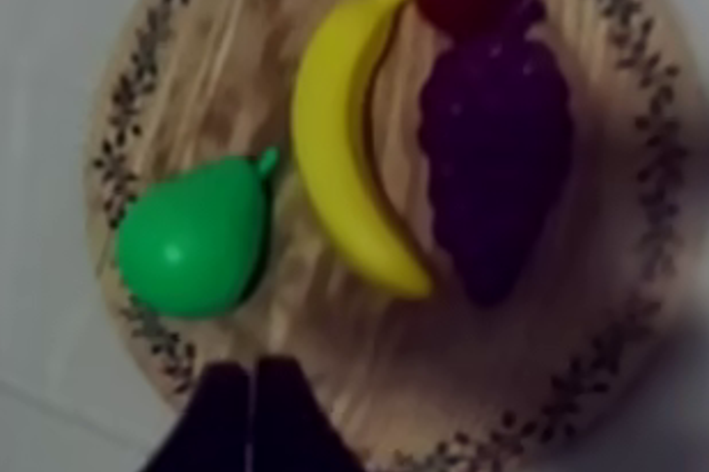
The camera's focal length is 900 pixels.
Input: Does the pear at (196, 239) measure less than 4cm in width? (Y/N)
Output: N.
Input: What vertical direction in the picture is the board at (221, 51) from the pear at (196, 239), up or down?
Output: Up.
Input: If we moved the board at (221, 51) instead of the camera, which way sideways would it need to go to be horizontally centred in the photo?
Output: Right.
